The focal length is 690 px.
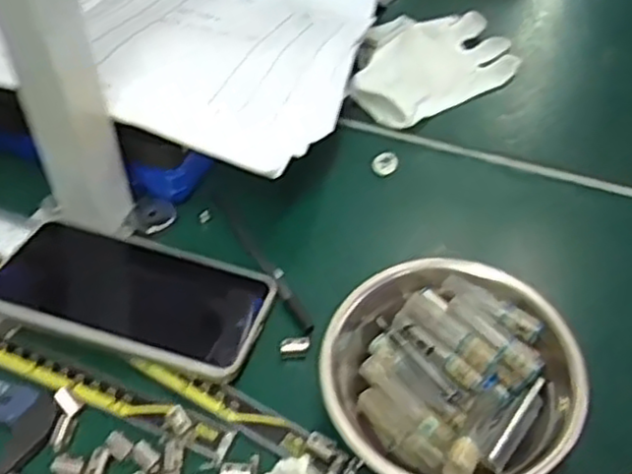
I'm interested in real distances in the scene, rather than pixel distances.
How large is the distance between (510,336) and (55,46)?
10.82 inches

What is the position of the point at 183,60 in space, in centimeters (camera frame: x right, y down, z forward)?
(-8.7, -12.0, 46.7)

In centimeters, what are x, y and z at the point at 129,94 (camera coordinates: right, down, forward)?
(-11.4, -8.9, 43.5)

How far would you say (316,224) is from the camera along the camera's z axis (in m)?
0.513

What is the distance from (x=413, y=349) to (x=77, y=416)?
0.176 metres

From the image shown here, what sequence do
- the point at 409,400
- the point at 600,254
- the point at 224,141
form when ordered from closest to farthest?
the point at 409,400
the point at 224,141
the point at 600,254

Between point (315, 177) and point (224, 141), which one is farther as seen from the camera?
point (315, 177)

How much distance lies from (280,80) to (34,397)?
0.775ft

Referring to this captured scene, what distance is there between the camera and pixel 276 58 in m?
0.478

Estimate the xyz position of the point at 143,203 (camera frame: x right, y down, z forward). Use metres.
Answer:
(-0.113, -0.024, 0.479)

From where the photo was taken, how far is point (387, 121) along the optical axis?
53.6 cm

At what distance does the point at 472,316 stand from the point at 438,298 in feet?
0.066

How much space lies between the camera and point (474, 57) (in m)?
0.593

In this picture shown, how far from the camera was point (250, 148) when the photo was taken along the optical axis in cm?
41.9

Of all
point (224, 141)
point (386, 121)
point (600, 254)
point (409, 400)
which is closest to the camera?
point (409, 400)

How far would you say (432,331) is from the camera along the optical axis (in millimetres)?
366

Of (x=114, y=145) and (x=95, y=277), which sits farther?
(x=95, y=277)

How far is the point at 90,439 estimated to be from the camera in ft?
1.230

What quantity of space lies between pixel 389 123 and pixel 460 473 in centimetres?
28.9

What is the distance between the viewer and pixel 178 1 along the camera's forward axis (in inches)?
21.57

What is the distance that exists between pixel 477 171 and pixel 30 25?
31.4 centimetres

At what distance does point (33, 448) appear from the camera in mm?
368

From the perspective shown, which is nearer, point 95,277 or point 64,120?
point 64,120
